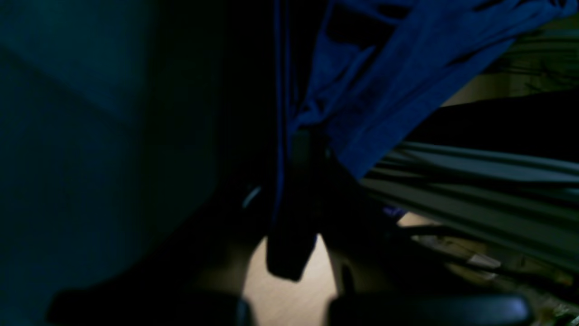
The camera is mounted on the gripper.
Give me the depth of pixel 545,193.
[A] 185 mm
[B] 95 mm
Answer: [A]
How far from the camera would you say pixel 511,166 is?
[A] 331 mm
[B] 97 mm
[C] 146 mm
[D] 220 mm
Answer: [D]
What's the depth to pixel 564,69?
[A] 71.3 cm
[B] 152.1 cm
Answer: [A]
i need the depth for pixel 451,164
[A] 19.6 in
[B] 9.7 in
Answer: [B]
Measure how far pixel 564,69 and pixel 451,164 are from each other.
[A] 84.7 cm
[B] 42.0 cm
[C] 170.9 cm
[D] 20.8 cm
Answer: [A]
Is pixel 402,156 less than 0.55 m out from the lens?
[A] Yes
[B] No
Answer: [A]
